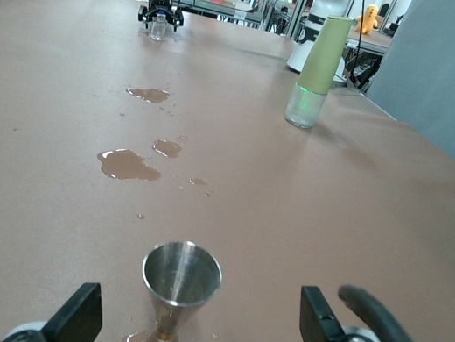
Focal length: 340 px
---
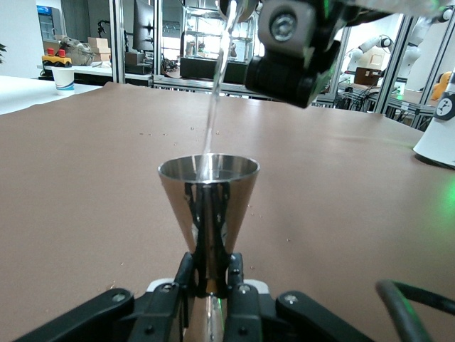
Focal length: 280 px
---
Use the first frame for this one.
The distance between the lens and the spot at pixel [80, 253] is 33.8 centimetres.
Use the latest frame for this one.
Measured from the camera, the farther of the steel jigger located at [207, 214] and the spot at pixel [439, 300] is the spot at pixel [439, 300].
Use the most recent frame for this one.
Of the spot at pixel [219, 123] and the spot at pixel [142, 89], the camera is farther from the spot at pixel [142, 89].
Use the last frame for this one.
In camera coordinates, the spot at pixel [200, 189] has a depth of 10.8 centimetres.
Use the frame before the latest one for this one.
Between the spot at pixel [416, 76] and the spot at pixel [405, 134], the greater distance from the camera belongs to the spot at pixel [416, 76].
